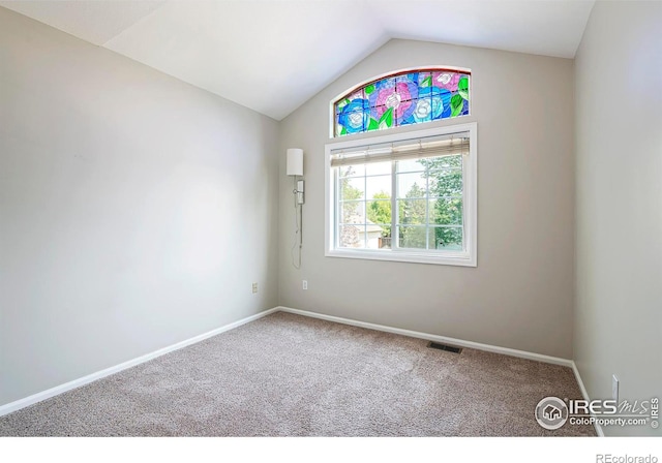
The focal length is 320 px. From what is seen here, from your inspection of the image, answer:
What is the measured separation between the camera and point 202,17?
2.33 meters

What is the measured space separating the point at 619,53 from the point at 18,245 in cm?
337

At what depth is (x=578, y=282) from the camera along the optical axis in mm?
2266

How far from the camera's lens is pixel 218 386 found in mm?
2184

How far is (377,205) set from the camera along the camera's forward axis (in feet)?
11.4

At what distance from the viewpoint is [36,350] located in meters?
2.00

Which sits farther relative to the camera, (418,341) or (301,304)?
(301,304)

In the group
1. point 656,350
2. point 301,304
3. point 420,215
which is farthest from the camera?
point 301,304

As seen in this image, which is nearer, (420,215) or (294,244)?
(420,215)

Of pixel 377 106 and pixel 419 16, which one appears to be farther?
pixel 377 106

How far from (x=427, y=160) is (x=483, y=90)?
755 millimetres

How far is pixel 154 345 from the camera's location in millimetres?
2670

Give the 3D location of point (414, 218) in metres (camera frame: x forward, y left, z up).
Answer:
(3.25, -0.86, 0.13)

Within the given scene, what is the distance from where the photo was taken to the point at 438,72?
3.09 m

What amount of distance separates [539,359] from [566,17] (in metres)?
2.47

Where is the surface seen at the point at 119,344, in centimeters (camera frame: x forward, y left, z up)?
(243, 162, -87)

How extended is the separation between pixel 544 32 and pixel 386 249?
2.19 m

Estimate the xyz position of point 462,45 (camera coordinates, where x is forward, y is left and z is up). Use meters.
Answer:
(2.88, -1.20, 1.69)

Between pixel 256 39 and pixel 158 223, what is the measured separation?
5.78 ft

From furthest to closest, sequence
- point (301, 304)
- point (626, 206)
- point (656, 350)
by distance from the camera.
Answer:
point (301, 304)
point (626, 206)
point (656, 350)

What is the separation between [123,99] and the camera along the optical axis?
2436 millimetres

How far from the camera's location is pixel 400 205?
131 inches

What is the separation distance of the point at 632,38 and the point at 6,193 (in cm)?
326
